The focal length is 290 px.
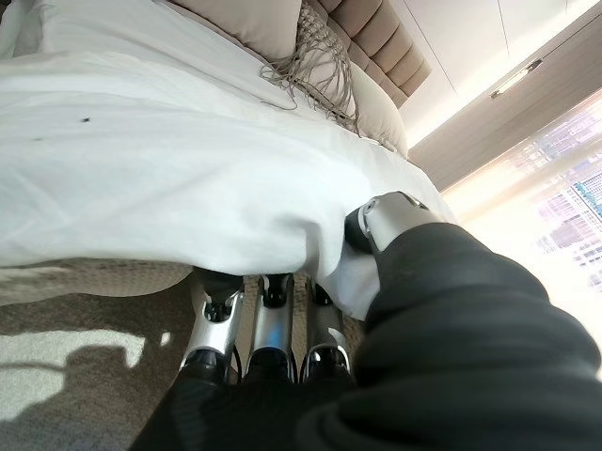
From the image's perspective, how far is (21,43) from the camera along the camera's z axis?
0.31 m

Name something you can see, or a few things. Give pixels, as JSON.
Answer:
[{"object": "tasselled cushion", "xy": [319, 67]}, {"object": "duvet", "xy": [142, 160]}]
